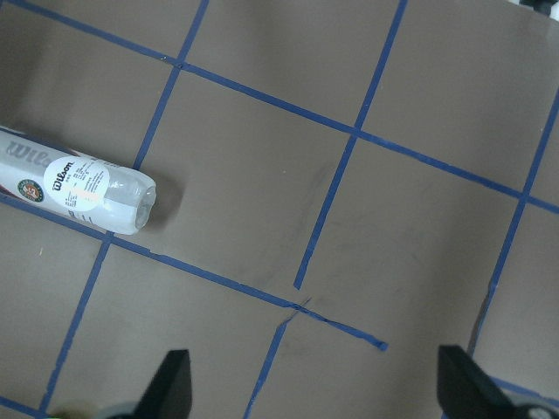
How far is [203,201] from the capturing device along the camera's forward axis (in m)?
0.514

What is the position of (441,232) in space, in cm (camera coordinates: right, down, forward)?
(20.7, 2.8, 52.1)

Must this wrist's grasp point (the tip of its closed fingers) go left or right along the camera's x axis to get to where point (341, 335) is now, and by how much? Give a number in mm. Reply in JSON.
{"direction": "right", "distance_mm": 65}

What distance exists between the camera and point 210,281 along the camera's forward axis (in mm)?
512

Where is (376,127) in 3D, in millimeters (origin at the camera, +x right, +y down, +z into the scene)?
(123, -107, 521)

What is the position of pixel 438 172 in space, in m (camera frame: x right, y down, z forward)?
(0.204, -0.050, 0.523)

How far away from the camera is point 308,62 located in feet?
1.709

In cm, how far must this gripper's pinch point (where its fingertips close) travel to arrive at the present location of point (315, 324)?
36.6

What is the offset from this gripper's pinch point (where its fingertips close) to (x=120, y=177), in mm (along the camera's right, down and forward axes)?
(-188, -95, 286)

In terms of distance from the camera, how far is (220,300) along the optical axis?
512 mm

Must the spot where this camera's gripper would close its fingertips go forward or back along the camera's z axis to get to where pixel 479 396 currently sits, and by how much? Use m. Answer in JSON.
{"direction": "back", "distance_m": 0.047}

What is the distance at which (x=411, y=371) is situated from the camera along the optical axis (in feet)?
1.694

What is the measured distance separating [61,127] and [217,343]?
337mm

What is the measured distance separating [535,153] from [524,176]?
3.5cm

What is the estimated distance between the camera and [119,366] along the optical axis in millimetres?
506

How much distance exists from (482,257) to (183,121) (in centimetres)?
42.1

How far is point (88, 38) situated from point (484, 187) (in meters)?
0.541

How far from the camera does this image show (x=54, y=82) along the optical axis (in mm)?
511

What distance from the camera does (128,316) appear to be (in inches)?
20.00

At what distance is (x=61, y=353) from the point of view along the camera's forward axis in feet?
1.655

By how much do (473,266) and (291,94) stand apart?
0.322 metres

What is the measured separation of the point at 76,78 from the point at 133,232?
0.712 feet
